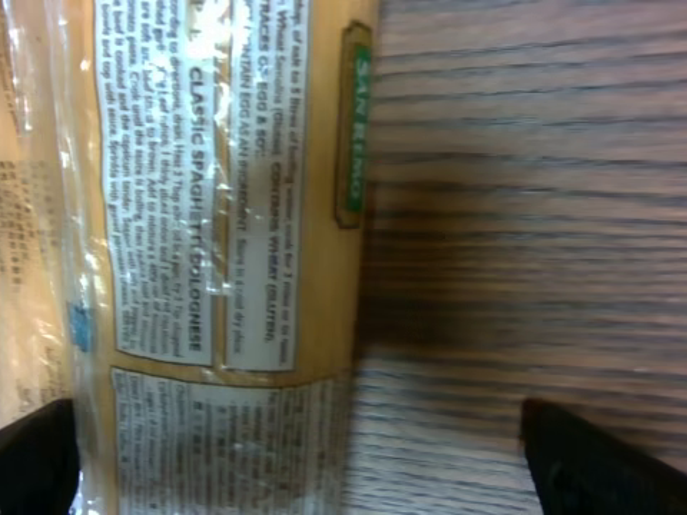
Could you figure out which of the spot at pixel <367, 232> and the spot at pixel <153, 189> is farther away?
The spot at pixel <367, 232>.
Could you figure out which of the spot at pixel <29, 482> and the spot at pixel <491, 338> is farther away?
The spot at pixel <491, 338>.
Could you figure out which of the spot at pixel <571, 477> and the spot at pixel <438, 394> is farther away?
The spot at pixel <438, 394>.
